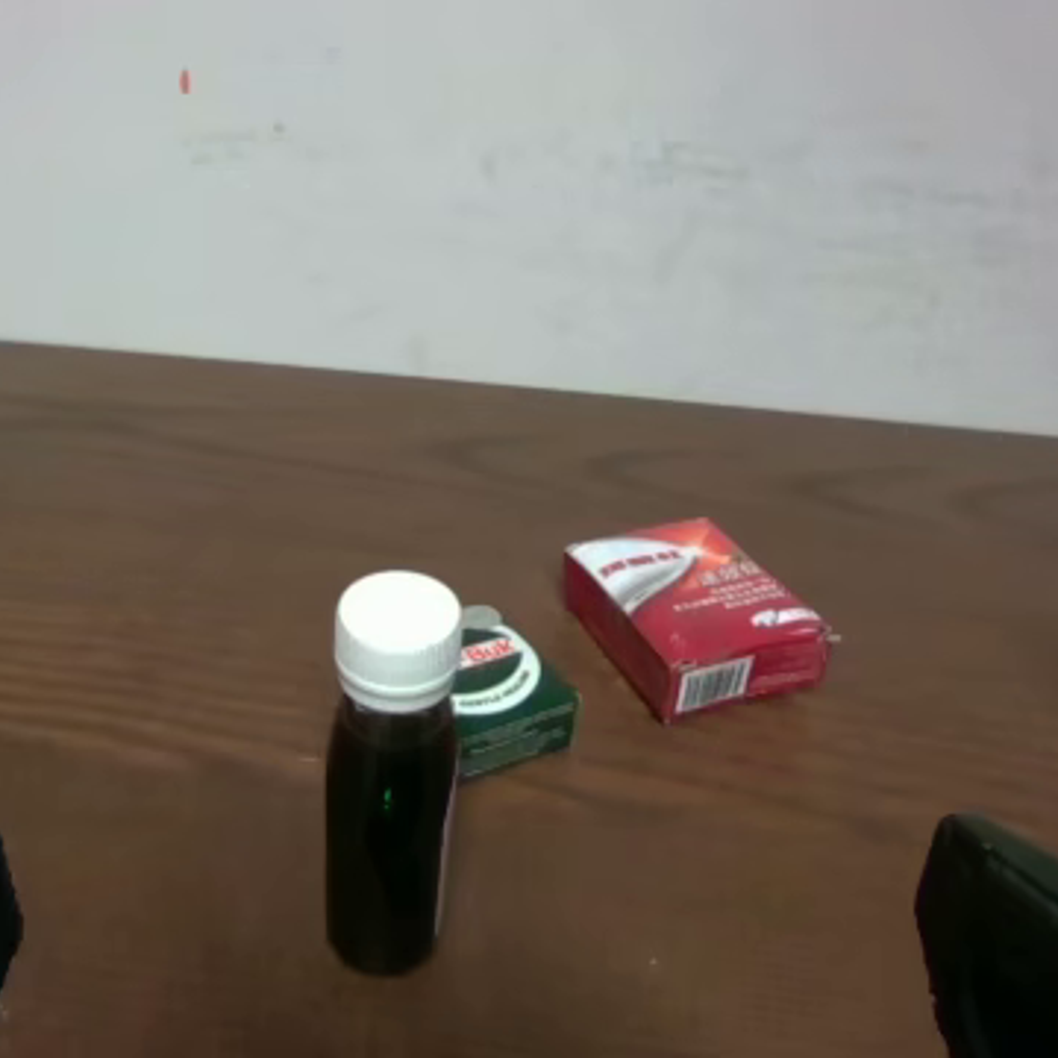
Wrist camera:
(1) please estimate depth for the small dark bottle at (395, 621)
Solution: 21.4 cm
(2) please estimate depth for the red box at (715, 642)
Solution: 34.9 cm
(3) please estimate depth for the dark green Zam-Buk ointment box at (512, 700)
Solution: 32.3 cm
(4) need distance the small dark bottle at (395, 621) to the dark green Zam-Buk ointment box at (512, 700)
Solution: 12.0 cm
(5) How broad is the small dark bottle at (395, 621)?
Solution: 3.1 cm
(6) Does the red box at (715, 642) fit in 10 cm of space side to side? (yes/no)
Solution: yes
